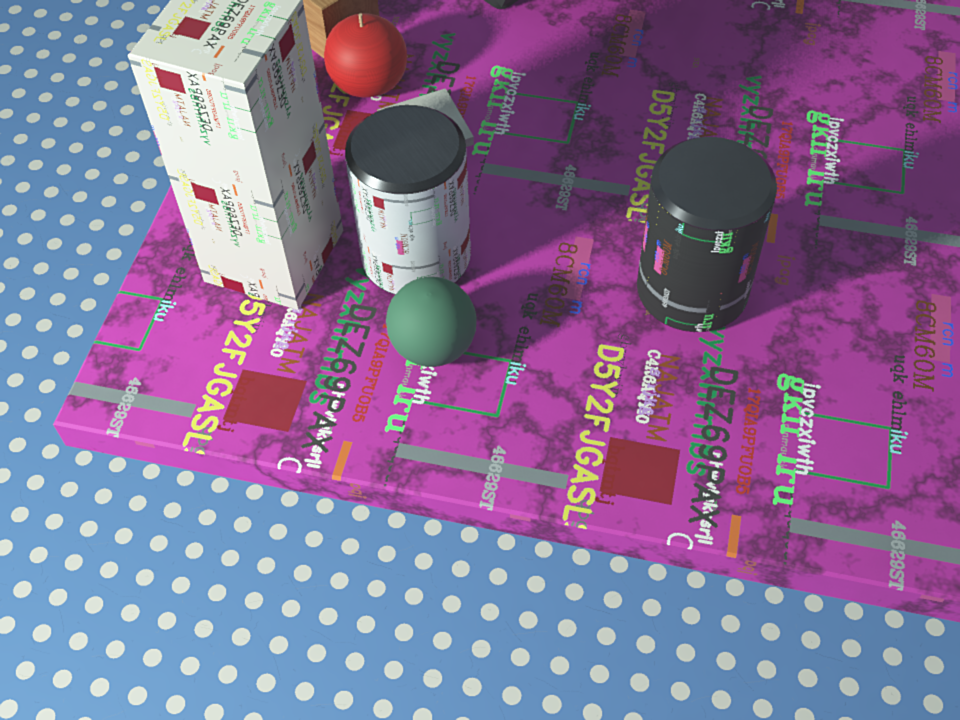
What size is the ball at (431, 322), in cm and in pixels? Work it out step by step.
Physical span ≈ 5.5 cm
Endpoints: (386, 322), (476, 322)
Span in the image = 476 − 386 = 90 px
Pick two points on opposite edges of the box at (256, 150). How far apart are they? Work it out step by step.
Physical span ≈ 10.0 cm
Endpoints: (166, 166), (326, 138)
Span in the image = √((326 − 166)² + (166 − 138)²) = 162 px
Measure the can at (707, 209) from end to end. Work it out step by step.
Physical span ≈ 12.5 cm
Endpoints: (678, 328), (725, 138)
Span in the image = √((725 − 678)² + (328 − 138)²) = 196 px
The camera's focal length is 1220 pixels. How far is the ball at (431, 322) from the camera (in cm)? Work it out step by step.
Distance = focal length × physical span / span in the image = 1220 × 5.5 / 90 = 74.6 cm
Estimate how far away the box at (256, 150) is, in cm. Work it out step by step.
Distance = focal length × physical span / span in the image = 1220 × 10.0 / 162 = 75.3 cm
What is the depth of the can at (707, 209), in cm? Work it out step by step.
Distance = focal length × physical span / span in the image = 1220 × 12.5 / 196 = 77.8 cm
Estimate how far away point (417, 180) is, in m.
0.73
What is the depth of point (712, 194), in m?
0.71
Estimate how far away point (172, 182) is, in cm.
74.4
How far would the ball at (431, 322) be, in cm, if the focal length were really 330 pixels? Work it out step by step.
Distance = focal length × physical span / span in the image = 330 × 5.5 / 90 = 20.2 cm
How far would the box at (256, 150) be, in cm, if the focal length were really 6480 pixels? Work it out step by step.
Distance = focal length × physical span / span in the image = 6480 × 10.0 / 162 = 400.0 cm
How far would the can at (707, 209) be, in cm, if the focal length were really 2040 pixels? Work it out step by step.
Distance = focal length × physical span / span in the image = 2040 × 12.5 / 196 = 130.1 cm
